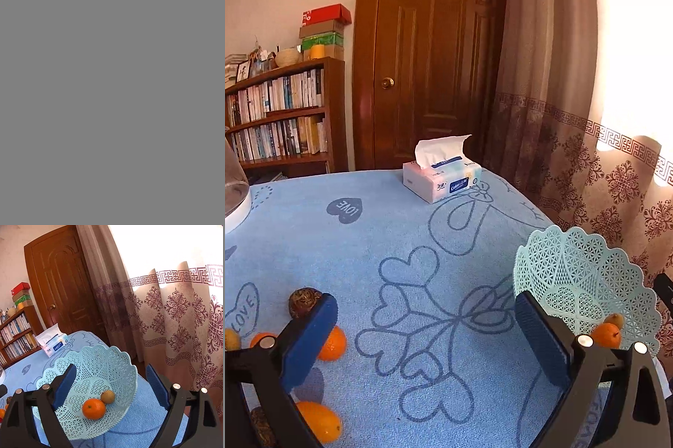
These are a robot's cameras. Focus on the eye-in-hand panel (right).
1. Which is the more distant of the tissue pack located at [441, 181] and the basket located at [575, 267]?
tissue pack
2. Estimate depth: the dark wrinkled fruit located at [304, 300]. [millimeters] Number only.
197
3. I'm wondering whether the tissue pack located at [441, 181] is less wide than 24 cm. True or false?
True.
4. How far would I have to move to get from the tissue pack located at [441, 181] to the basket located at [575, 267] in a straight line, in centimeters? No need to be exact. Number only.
25
